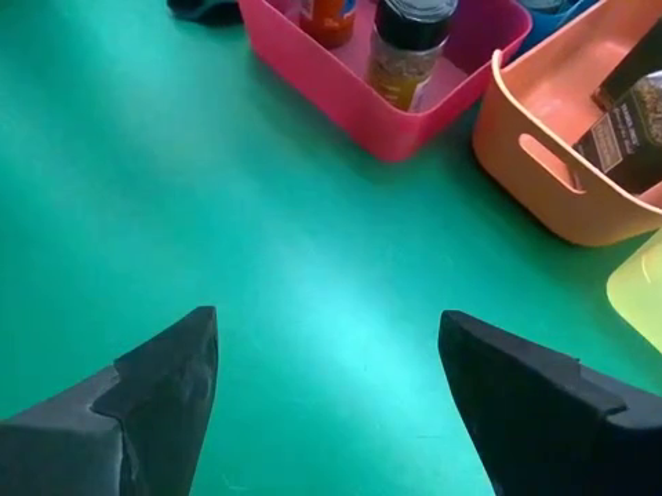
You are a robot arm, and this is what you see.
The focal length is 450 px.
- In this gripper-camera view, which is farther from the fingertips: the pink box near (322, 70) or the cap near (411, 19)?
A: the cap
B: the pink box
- B: the pink box
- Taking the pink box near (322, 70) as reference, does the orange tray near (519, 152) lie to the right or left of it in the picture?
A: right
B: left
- A: right
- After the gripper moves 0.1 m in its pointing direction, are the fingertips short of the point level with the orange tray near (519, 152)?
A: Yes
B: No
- A: Yes
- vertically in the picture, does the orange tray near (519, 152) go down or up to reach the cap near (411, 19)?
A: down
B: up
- B: up
